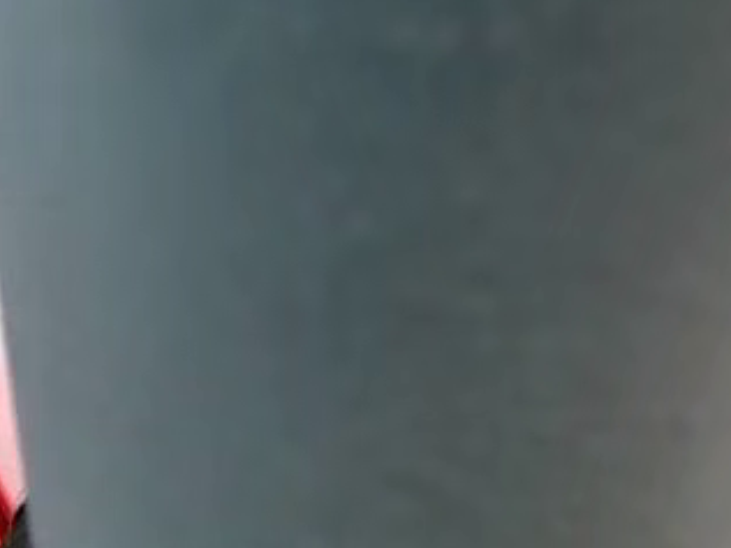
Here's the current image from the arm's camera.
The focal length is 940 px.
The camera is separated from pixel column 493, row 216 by 5 centimeters.
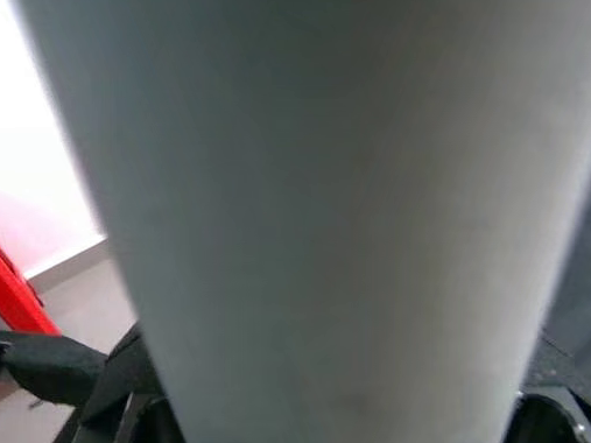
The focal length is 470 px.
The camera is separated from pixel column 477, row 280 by 5 centimeters.
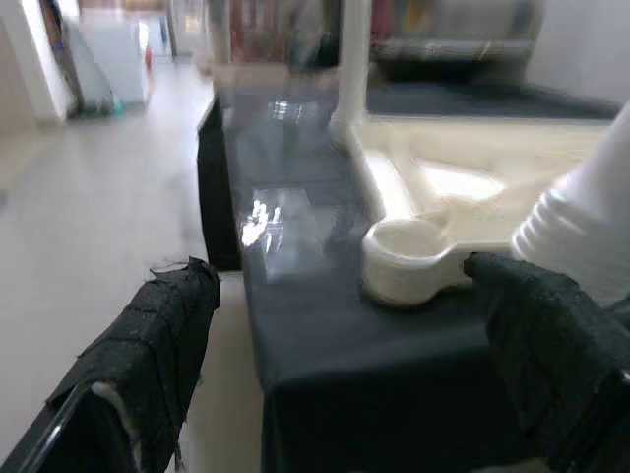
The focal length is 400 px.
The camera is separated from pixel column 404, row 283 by 25 centimeters.
